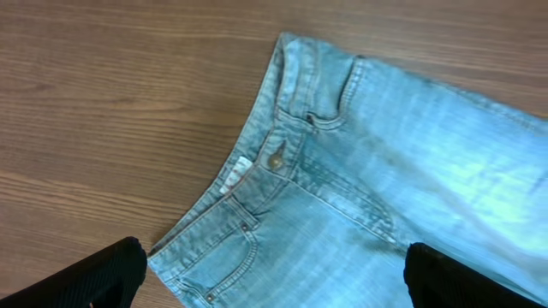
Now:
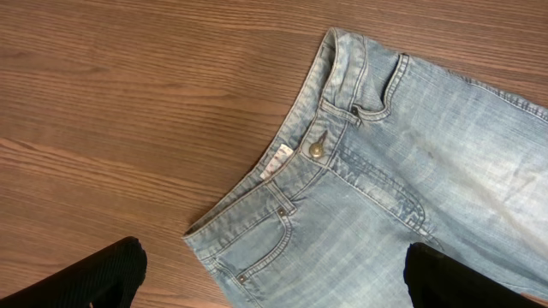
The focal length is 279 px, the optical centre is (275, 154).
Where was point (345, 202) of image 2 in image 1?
[309, 213]
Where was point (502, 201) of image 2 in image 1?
[470, 204]
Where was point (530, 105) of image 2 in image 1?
[492, 104]
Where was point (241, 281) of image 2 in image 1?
[209, 300]
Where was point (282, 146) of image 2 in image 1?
[240, 159]
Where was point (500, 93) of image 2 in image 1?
[461, 93]
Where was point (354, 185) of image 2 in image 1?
[317, 195]
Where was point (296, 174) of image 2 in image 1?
[256, 187]
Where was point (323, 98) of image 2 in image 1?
[278, 107]
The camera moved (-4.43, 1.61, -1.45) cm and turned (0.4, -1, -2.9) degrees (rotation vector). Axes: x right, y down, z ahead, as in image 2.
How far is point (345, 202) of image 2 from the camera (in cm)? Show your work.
Same point in image 1: (309, 213)
Lens distortion: small
Without the rotation = (309, 213) rotated by (-0.4, 1, 2.9) degrees = (311, 217)
Parallax in x = 311 − 345 = -34 px
Pixels from centre = 311 − 275 = 36 px
Depth = (focal length × move right − pixels from centre × move ahead) ÷ parallax = (279 × (-4.43) − 36 × (-1.45)) ÷ (-34) = (-1235.97 − (-52.2)) ÷ (-34) = -1183.77 ÷ (-34) = 34.8 cm
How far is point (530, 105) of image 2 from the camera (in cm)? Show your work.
Same point in image 1: (492, 104)
Lens distortion: small
Without the rotation = (492, 104) rotated by (-0.4, 1, 2.9) degrees = (502, 117)
Parallax in x = 502 − 530 = -28 px
Pixels from centre = 502 − 275 = 227 px
Depth = (focal length × move right − pixels from centre × move ahead) ÷ parallax = (279 × (-4.43) − 227 × (-1.45)) ÷ (-28) = (-1235.97 − (-329.15)) ÷ (-28) = -906.82 ÷ (-28) = 32.4 cm
